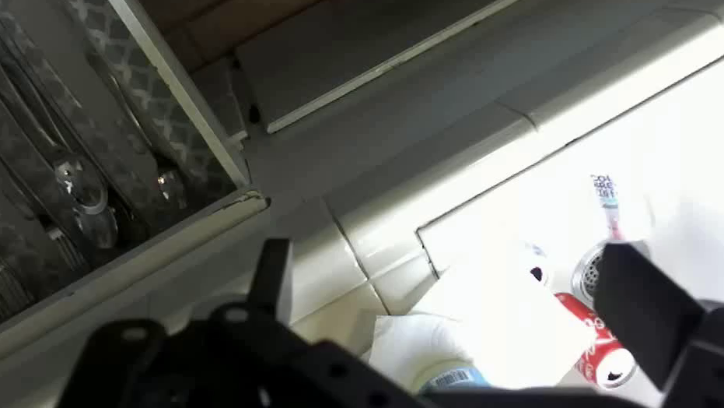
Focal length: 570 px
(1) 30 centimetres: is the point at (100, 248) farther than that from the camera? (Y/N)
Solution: Y.
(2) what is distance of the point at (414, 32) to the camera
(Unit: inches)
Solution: 27.1 inches.
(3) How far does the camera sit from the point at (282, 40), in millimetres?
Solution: 1022 millimetres.
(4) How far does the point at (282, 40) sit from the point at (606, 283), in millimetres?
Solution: 943 millimetres.
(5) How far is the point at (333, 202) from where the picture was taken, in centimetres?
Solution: 42.5 centimetres.
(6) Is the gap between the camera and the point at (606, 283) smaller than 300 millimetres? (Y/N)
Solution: Y.
